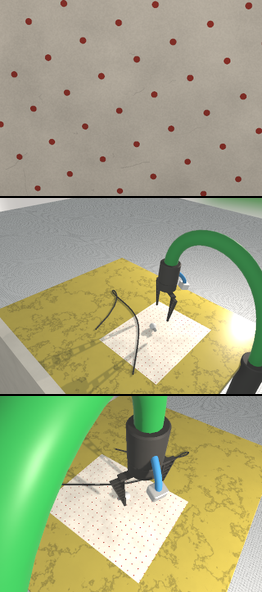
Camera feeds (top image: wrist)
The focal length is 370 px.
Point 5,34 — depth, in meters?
About 0.175 m.

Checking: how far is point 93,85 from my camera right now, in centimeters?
I'd estimate 17.6 cm.

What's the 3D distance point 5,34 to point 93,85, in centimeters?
Close to 4.7 cm.

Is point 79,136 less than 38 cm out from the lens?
yes

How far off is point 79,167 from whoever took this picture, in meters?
0.187 m or so.

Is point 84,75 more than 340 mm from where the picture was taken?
no

